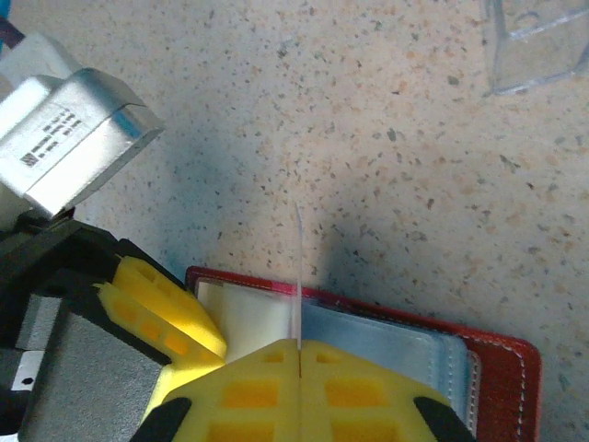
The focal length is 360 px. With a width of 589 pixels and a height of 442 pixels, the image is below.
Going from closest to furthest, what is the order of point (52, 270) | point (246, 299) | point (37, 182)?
1. point (37, 182)
2. point (52, 270)
3. point (246, 299)

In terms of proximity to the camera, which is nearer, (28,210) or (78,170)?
(78,170)

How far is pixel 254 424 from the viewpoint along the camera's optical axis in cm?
5.8

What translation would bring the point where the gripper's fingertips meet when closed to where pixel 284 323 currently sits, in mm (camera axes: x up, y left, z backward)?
(-7, 6, -58)

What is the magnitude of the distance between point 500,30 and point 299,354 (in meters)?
0.116

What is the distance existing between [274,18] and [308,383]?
166mm

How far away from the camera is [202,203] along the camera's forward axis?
0.192m

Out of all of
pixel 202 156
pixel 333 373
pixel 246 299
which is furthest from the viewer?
pixel 202 156

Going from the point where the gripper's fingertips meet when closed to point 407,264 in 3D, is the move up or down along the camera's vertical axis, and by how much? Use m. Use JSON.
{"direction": "up", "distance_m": 0.021}

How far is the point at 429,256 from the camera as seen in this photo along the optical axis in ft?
0.399

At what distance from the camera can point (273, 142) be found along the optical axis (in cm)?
16.6

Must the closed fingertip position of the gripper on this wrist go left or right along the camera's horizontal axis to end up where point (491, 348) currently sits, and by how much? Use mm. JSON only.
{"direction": "right", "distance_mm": 57}

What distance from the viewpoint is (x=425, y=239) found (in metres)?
0.123

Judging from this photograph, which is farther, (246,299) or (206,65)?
(206,65)

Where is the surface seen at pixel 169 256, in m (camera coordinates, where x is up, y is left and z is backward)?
(-0.018, 0.072, -0.206)

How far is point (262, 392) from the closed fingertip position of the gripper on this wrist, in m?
0.023

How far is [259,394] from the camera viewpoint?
0.072 metres

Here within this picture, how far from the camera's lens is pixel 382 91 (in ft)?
0.447

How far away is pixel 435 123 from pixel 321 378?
9.5cm

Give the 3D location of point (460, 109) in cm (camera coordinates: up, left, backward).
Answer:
(3.9, -5.5, -11.9)

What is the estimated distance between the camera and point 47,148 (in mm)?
103

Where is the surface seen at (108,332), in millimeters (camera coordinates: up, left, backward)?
(-34, 59, -112)

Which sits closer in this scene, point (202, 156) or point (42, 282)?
point (42, 282)

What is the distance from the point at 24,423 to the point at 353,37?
0.181 meters

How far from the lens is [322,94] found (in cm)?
15.2

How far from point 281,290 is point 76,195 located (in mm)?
85

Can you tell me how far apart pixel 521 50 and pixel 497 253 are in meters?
0.063
